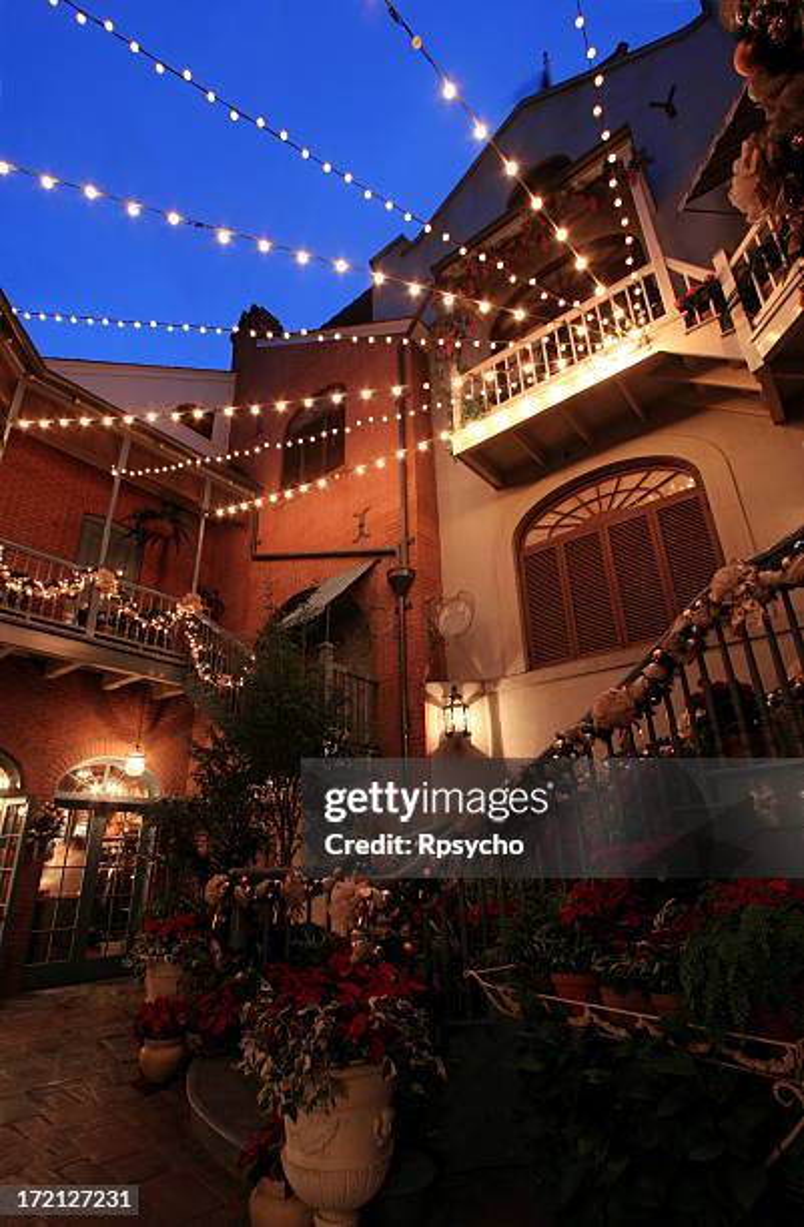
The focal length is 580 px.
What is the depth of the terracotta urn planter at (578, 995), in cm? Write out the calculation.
Edge pixels: (552, 992), (598, 992)
Actual size ≈ 17.0 cm
Apparent size = 598 − 552 = 46 px
Depth = focal length × actual size / apparent size = 580 × 17.0 / 46 = 214.3 cm
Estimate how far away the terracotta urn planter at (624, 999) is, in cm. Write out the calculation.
Edge pixels: (600, 996), (647, 1002)
Actual size ≈ 16.1 cm
Apparent size = √((647 − 600)² + (1002 − 996)²) = 47 px
Depth = focal length × actual size / apparent size = 580 × 16.1 / 47 = 198.7 cm
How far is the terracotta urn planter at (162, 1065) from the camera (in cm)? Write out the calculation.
Edge pixels: (137, 1061), (186, 1061)
Actual size ≈ 32.1 cm
Apparent size = 186 − 137 = 49 px
Depth = focal length × actual size / apparent size = 580 × 32.1 / 49 = 380.0 cm
